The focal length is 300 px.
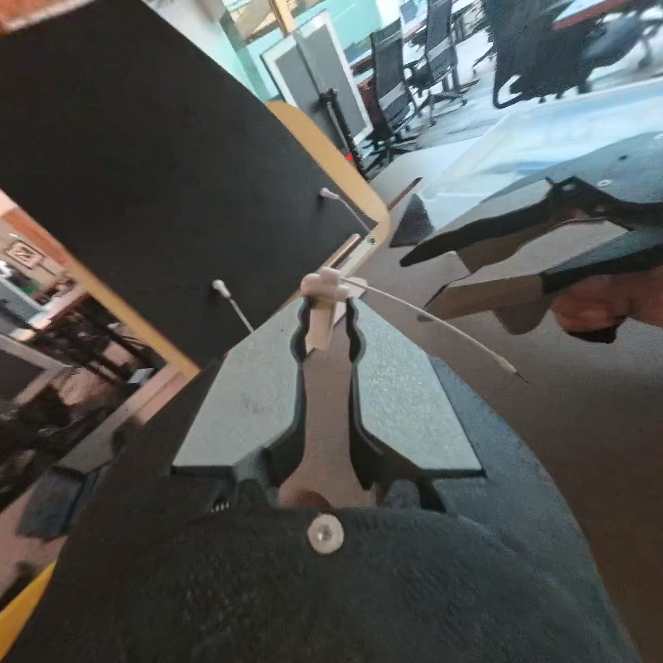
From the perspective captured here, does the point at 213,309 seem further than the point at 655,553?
Yes

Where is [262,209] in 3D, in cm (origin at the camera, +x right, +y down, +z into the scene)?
(-8.4, -14.7, 35.5)

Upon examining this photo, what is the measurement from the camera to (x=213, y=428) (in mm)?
72

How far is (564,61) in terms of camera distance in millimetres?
1437

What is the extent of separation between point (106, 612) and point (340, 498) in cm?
25.7

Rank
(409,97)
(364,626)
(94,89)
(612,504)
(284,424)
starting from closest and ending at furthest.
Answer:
(364,626) → (284,424) → (612,504) → (94,89) → (409,97)

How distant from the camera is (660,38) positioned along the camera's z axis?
217.5 centimetres

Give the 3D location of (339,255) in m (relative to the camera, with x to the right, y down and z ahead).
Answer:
(0.010, -0.097, 0.375)

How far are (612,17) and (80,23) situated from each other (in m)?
2.481

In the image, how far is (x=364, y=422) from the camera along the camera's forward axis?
0.244ft

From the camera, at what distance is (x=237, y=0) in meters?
4.877

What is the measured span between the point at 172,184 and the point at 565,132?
512 millimetres

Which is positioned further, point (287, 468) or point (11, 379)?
point (11, 379)

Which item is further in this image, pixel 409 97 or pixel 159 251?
pixel 409 97

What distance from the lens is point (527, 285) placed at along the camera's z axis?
151 millimetres

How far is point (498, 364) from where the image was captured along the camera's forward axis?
0.955ft

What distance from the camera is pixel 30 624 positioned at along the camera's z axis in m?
0.044

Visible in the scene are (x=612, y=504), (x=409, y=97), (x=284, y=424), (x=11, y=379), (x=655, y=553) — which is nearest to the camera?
(x=284, y=424)

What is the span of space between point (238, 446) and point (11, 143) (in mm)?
432

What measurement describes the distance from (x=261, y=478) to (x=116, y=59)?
511 millimetres

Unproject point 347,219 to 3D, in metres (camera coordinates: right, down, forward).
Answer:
(0.021, -0.150, 0.393)

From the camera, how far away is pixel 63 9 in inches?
161.77

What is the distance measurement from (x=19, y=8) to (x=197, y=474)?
6.823 meters
